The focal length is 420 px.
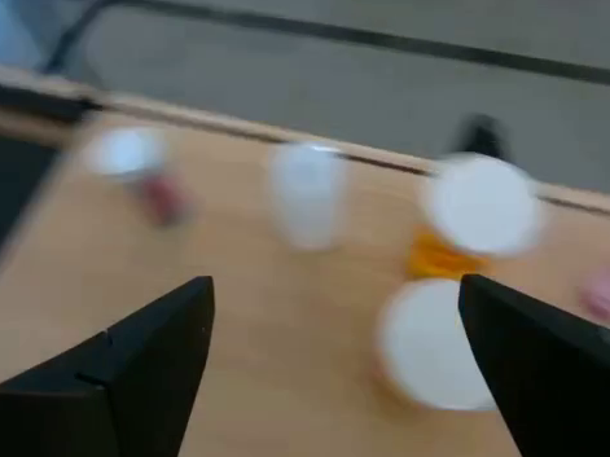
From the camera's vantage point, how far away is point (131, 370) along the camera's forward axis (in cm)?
6.5

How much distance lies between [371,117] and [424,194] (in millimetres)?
1190

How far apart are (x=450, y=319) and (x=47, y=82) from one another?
1.194 feet

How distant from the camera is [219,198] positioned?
25.0cm

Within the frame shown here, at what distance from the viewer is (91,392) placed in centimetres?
5.6

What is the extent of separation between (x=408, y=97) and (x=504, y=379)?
56.17 inches

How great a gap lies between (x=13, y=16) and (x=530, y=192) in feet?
7.075

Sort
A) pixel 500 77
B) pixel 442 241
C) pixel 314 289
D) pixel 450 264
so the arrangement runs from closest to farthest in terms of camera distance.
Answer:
pixel 442 241 < pixel 450 264 < pixel 314 289 < pixel 500 77

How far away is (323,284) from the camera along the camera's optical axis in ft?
0.735

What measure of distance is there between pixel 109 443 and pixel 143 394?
0.010 metres

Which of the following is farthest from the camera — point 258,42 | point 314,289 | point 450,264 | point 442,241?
point 258,42

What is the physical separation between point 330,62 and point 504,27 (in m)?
0.657

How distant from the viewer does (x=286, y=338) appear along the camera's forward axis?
21.3 centimetres

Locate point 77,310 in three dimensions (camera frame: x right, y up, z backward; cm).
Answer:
(-12.2, -4.4, -22.5)

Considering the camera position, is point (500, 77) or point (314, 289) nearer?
point (314, 289)

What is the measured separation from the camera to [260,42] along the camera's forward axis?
1.548m

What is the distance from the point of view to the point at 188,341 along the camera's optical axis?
87 mm

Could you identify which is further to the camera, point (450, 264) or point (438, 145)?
point (438, 145)

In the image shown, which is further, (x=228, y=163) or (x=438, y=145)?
(x=438, y=145)

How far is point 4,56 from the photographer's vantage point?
5.215 ft

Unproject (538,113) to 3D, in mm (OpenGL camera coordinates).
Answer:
(759, 375, -1353)

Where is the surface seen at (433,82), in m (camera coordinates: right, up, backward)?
(0.438, 0.499, -1.427)

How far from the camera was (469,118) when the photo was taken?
1.355m
